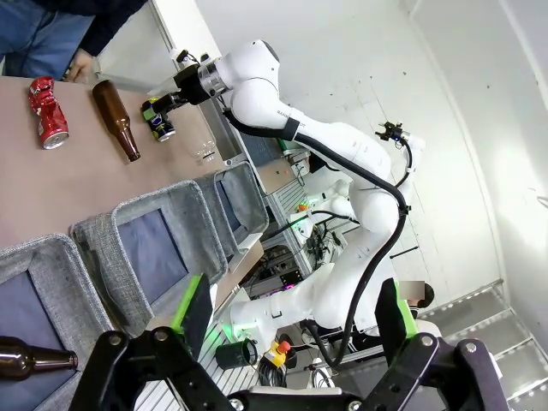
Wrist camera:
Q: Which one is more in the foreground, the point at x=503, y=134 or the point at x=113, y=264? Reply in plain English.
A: Checking the point at x=503, y=134 against the point at x=113, y=264, the one with less depth is the point at x=113, y=264.
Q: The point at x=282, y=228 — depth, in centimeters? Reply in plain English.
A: The camera sees the point at x=282, y=228 at a depth of 140.2 cm.
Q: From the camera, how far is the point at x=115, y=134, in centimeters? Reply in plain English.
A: In this image, the depth of the point at x=115, y=134 is roughly 61.6 cm.
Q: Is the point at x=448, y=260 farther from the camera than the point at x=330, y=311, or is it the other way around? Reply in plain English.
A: In terms of distance to the camera, between the point at x=448, y=260 and the point at x=330, y=311 the larger belongs to the point at x=448, y=260.
